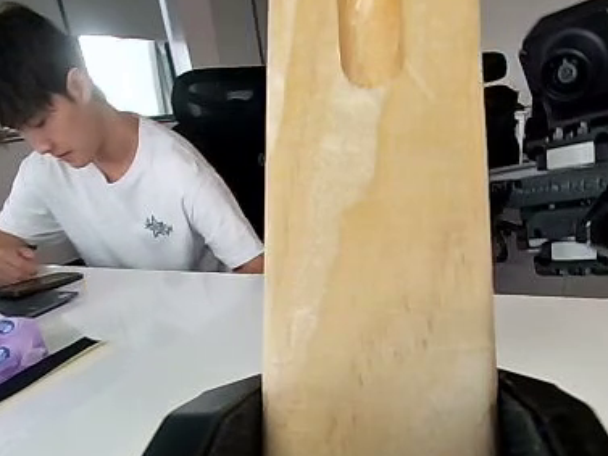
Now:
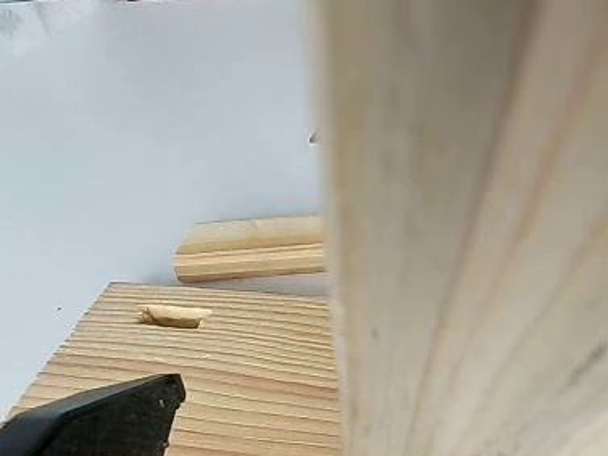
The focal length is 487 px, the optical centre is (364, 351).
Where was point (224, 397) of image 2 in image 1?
out of view
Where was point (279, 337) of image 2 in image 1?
out of view
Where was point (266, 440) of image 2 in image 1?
out of view
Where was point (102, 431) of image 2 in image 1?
on the gripper
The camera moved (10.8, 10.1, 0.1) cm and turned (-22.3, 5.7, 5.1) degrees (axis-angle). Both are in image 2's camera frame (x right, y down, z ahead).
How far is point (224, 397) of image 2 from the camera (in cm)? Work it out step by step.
Match in image 1: out of view, so can't triangulate
Depth by eye ≈ 21.6 cm
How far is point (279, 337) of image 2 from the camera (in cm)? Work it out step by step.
Match in image 1: out of view, so can't triangulate
Depth by eye ≈ 23.6 cm
